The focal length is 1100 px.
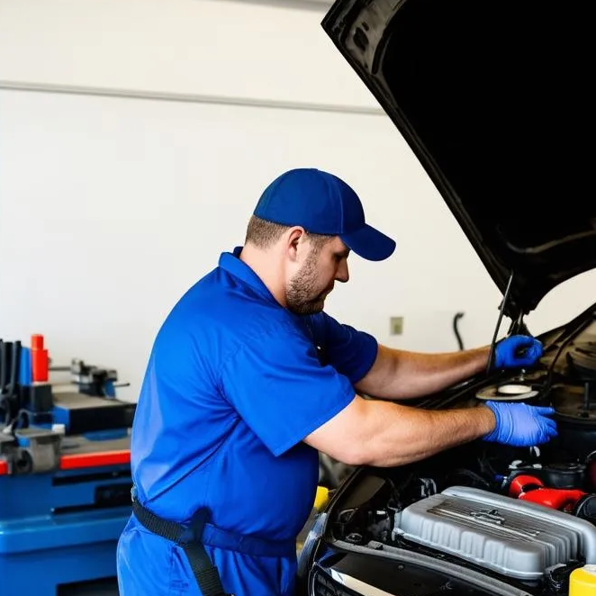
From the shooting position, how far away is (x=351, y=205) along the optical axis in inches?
89.2

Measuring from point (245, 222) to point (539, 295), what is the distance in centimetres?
323

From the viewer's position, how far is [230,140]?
20.0 feet

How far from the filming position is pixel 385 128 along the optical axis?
22.2 ft

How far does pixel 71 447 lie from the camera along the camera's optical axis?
3536 millimetres

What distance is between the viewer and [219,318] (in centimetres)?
214

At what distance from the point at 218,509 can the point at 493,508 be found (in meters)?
0.57

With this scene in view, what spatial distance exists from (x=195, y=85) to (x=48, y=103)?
846 millimetres

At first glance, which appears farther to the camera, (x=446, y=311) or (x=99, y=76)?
(x=446, y=311)

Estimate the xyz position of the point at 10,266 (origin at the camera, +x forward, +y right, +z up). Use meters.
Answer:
(5.44, -1.42, 0.15)

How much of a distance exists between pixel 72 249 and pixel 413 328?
2.33 metres

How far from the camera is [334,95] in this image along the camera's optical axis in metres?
6.51

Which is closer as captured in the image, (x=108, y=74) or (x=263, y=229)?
(x=263, y=229)

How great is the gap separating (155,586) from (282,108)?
446 cm

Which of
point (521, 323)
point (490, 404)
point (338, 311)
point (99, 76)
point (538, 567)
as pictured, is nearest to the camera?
point (538, 567)

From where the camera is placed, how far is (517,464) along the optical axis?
2.64 m

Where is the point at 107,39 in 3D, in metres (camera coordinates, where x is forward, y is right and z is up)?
(5.63, -0.96, 1.30)

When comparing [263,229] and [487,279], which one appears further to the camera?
[487,279]

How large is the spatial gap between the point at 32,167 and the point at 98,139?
379mm

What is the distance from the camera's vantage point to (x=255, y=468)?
216 cm

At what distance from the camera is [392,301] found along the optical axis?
6.83 m

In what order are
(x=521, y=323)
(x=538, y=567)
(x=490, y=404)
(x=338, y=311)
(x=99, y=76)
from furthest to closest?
(x=338, y=311), (x=99, y=76), (x=521, y=323), (x=490, y=404), (x=538, y=567)

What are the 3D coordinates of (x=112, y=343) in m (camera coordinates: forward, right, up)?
(5.76, -0.97, -0.24)
